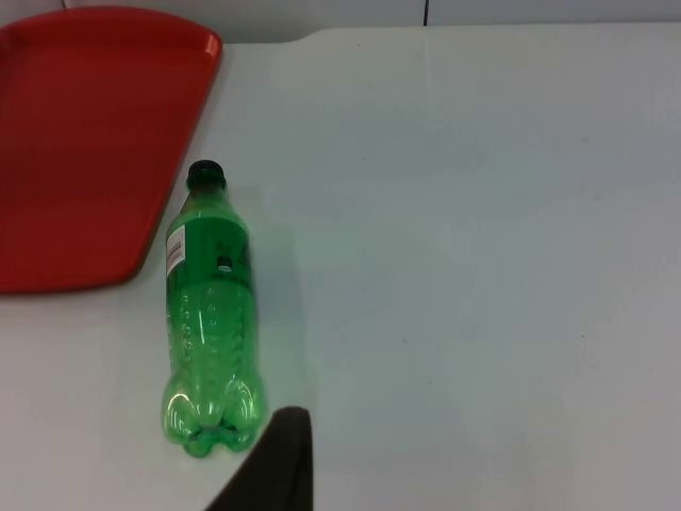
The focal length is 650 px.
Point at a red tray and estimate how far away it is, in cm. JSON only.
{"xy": [104, 85], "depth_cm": 65.4}
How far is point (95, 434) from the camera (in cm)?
41.4
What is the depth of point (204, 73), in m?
0.662
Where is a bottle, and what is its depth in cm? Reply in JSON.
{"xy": [214, 396], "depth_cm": 38.2}
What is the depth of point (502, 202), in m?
0.540
